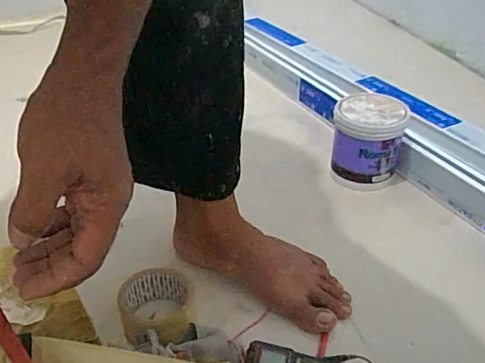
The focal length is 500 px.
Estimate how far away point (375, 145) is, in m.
0.755
